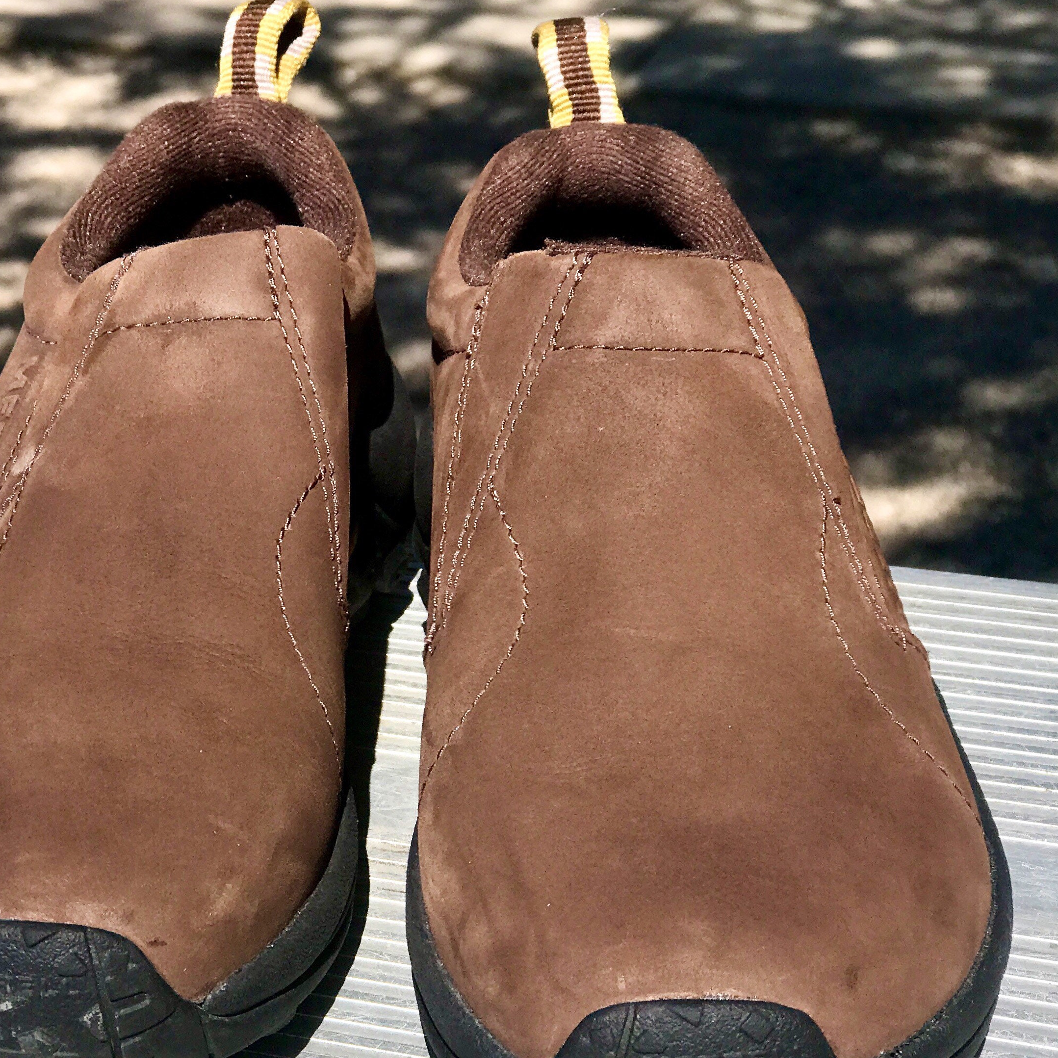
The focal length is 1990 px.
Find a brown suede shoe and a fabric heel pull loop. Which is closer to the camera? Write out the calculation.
Brown suede shoe: at (672, 687), depth ≈ 39.3 cm
Fabric heel pull loop: at (578, 70), depth ≈ 51.2 cm
Comparison: 39.3 < 51.2
Closer: brown suede shoe
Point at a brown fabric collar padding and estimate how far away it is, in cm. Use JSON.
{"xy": [607, 188], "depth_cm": 48.8}
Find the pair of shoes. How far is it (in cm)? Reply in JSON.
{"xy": [577, 657], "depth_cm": 40.4}
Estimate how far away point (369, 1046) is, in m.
0.418
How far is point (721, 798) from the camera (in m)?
0.378
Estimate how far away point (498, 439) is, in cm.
44.2
